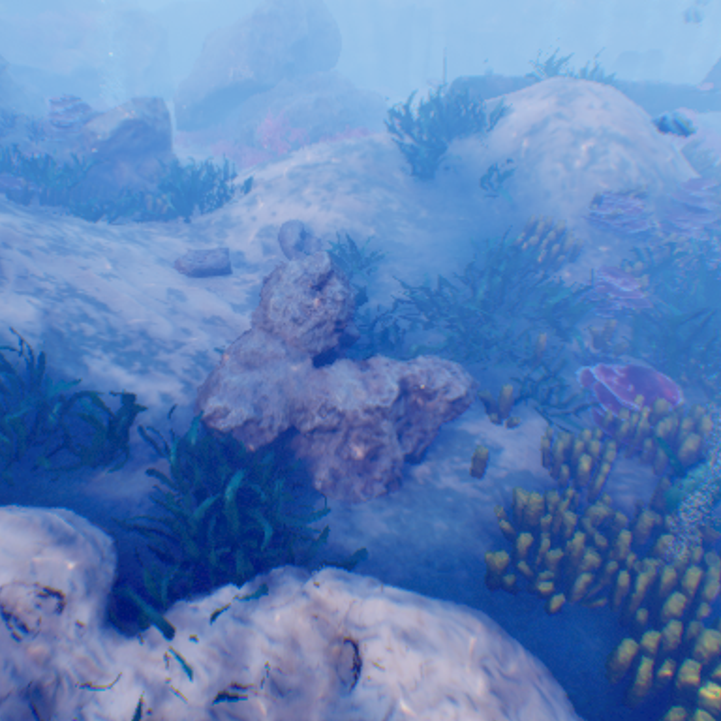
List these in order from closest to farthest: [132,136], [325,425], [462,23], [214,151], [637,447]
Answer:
[325,425] < [637,447] < [132,136] < [214,151] < [462,23]

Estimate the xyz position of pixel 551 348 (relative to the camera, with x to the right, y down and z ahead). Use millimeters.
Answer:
(3239, -297, 11032)

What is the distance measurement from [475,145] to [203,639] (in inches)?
502

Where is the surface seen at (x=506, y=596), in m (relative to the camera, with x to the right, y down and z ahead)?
(1.39, 2.29, 6.61)

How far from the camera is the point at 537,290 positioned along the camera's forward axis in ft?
38.1

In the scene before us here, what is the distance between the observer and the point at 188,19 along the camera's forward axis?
38212mm

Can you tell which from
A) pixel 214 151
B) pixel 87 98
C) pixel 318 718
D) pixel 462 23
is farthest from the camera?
pixel 462 23

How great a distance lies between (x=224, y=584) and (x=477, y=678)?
2.25m

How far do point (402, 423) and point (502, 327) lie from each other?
4.03 m

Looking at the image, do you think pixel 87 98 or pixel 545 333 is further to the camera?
pixel 87 98

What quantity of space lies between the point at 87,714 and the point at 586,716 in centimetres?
405

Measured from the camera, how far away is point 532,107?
571 inches

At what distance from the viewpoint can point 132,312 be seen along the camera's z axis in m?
9.16

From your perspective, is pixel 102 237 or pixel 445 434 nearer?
pixel 445 434

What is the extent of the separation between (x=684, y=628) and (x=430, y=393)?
320 cm

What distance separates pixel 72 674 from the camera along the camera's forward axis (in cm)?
492

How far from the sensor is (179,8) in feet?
126

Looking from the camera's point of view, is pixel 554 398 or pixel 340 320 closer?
pixel 340 320

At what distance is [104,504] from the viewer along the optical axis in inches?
251

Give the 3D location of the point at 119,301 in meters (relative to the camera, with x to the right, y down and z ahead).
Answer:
(-3.90, -0.97, 9.23)

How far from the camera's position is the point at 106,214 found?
13.3 meters

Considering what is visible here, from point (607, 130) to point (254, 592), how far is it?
42.8 ft

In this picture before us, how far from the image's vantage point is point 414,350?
10.1 metres
